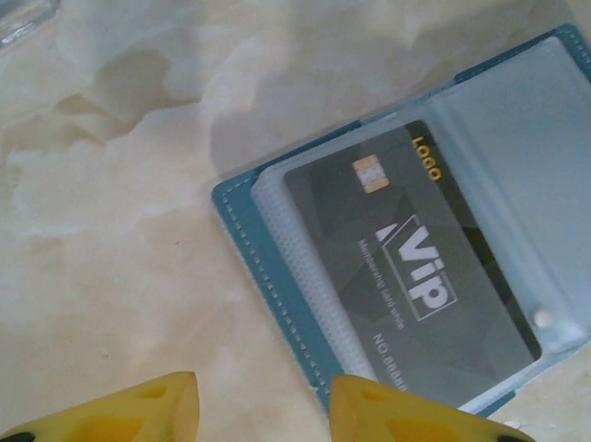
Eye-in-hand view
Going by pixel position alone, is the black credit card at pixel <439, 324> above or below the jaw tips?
above

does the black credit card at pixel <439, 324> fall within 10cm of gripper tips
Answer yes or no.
yes

